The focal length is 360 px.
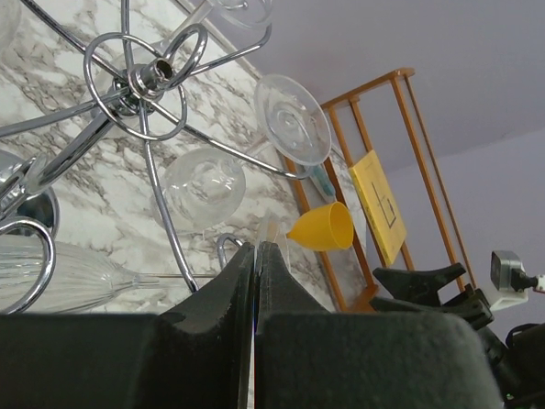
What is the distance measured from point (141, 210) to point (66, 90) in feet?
0.612

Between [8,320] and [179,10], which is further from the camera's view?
[179,10]

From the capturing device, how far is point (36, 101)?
444 millimetres

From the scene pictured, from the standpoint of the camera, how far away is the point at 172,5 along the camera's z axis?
66.5 cm

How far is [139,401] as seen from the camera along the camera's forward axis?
0.102 ft

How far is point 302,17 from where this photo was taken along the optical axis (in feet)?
2.339

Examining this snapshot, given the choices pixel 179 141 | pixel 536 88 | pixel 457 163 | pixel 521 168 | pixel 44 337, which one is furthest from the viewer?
pixel 457 163

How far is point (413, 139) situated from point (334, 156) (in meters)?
0.387

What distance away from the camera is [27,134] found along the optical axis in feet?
1.408

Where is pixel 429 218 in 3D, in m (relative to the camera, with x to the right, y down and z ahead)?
(0.445, 0.040, 1.008)

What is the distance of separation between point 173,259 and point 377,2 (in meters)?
0.589

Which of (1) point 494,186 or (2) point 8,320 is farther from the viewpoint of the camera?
(1) point 494,186

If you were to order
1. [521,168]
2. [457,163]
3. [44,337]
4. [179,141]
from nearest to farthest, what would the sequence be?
1. [44,337]
2. [179,141]
3. [521,168]
4. [457,163]

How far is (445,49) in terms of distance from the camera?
2.421 feet

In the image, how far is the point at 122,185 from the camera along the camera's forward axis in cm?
50.7

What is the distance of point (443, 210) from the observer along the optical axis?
2.355ft

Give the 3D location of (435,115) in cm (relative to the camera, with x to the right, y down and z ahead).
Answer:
(41.4, -22.7, 90.5)

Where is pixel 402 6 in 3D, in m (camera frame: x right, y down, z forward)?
(0.244, -0.371, 0.668)

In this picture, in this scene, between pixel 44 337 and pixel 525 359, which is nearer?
pixel 44 337

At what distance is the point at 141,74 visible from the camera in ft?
0.555

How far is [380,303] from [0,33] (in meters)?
0.556

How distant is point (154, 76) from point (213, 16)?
0.652 meters

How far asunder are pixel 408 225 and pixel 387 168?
0.204 meters
